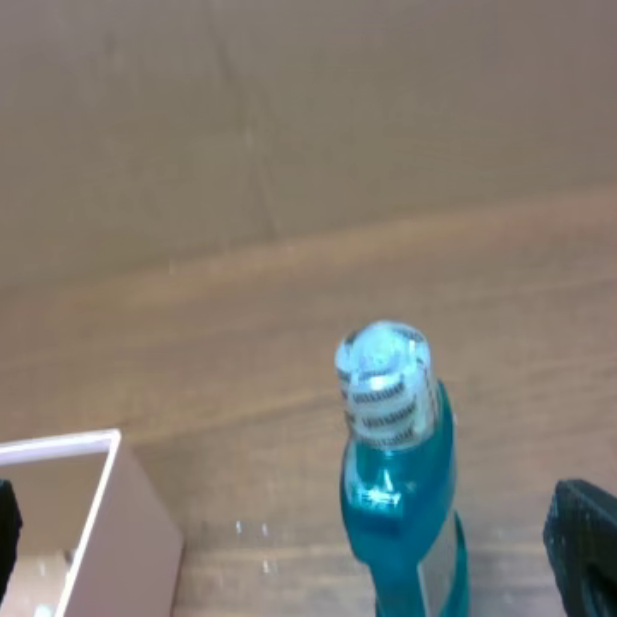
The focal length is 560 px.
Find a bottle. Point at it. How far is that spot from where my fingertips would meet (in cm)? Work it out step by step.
Where the fingertips would meet: at (273, 510), depth: about 9.5 cm
Bottle: at (403, 523), depth: about 18.4 cm
Forward = object depth - fingertip depth = 18.4 - 9.5 = 8.9 cm
Right of the fingertips: about 4.3 cm
Down from the fingertips: about 3.7 cm
Total distance = sqrt(forward^2 + right^2 + down^2) = sqrt(8.9^2 + 4.3^2 + 3.7^2) = 10.6 cm
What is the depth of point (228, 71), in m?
0.523
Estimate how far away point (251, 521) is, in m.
0.344
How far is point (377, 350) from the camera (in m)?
0.180
